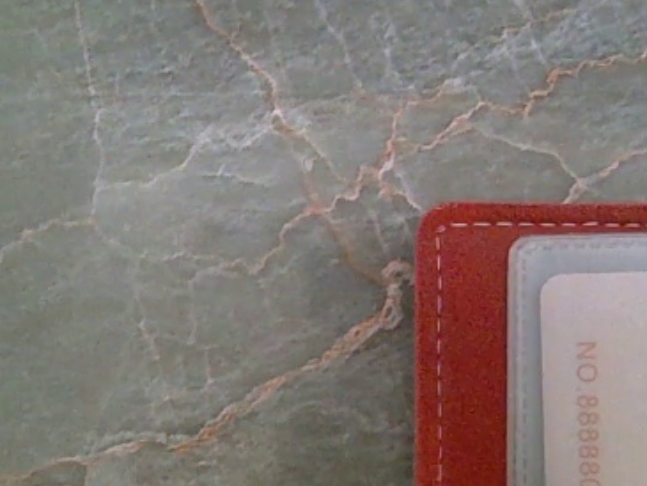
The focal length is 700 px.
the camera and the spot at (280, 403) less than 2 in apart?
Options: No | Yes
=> No
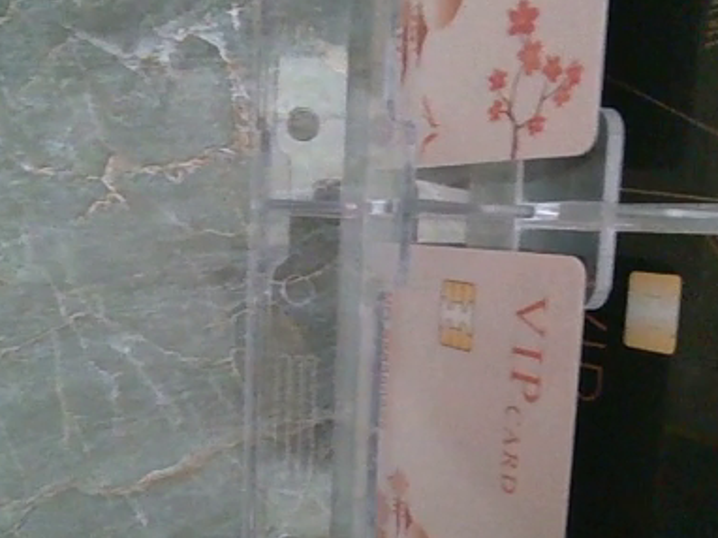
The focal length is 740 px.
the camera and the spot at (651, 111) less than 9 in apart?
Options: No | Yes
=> Yes
